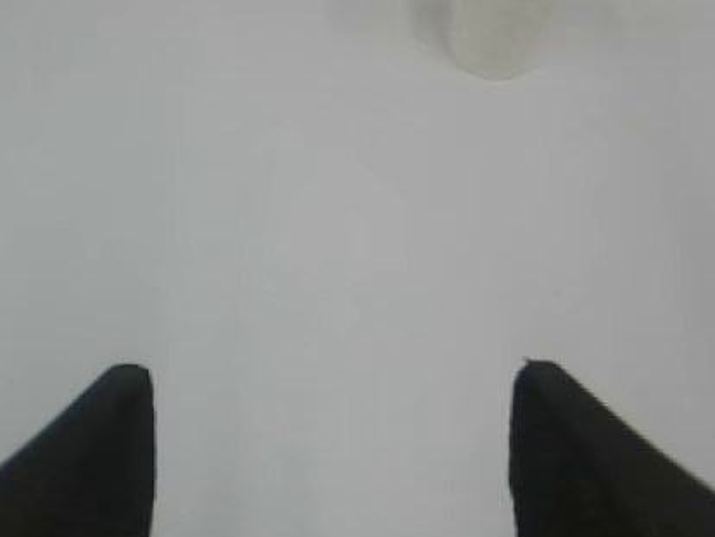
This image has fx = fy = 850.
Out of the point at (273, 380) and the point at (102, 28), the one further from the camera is the point at (102, 28).
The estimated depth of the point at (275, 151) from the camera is forty-five centimetres.
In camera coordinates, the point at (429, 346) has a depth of thirty-nine centimetres.
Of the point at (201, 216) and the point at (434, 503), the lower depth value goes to the point at (434, 503).
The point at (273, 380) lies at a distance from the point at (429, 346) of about seven centimetres.
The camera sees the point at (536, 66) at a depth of fifty-two centimetres.
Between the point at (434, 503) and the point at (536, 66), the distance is twenty-eight centimetres.
